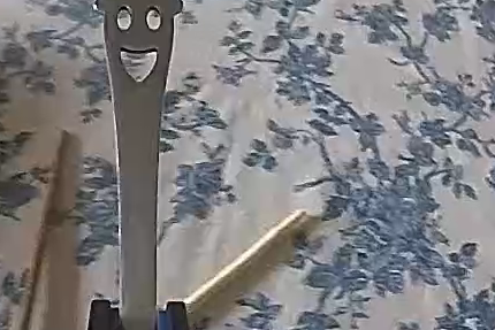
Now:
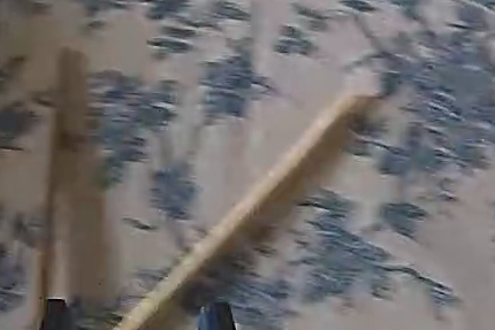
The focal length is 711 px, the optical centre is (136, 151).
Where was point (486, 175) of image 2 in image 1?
[398, 298]
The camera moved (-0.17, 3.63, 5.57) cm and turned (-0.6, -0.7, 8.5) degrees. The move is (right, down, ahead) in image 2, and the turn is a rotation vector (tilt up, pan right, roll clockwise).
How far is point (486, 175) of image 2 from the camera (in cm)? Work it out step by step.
Same point in image 1: (398, 298)
Lens distortion: too large to triangulate
Depth by eye ≈ 24.5 cm
